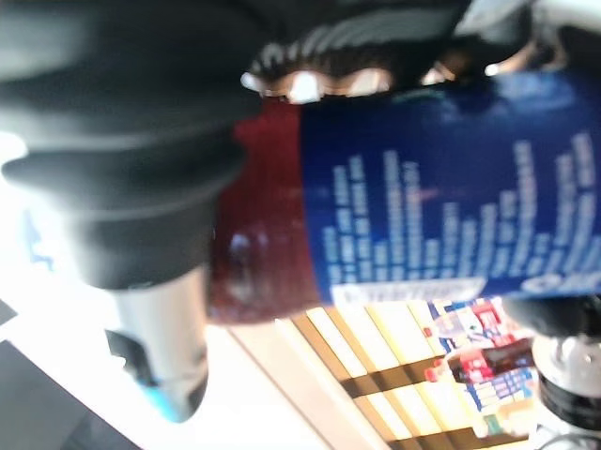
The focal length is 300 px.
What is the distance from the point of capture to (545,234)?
7.5 cm

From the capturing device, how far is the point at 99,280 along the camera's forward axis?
0.067m

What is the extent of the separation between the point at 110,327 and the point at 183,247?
3.2 cm

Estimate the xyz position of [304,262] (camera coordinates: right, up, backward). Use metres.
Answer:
(0.005, -0.007, -0.088)

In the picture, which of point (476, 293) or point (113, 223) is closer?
point (113, 223)

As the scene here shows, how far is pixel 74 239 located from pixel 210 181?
31mm

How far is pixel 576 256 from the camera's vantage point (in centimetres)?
7.4

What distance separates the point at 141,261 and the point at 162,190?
19 mm

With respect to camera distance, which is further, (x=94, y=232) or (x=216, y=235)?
(x=216, y=235)

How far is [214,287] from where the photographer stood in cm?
9.2

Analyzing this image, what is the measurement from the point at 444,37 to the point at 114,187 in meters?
0.078

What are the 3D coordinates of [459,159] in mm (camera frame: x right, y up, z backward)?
(46, 21, -79)

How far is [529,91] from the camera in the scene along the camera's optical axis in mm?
72

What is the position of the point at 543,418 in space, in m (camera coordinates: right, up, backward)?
(0.208, -0.145, -0.236)

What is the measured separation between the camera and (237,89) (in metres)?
0.057

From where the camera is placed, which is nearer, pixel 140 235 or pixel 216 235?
pixel 140 235

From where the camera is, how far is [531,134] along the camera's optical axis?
0.074 m

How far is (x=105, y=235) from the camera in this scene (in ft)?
0.204

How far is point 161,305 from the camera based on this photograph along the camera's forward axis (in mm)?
73

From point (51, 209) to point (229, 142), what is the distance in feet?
0.122
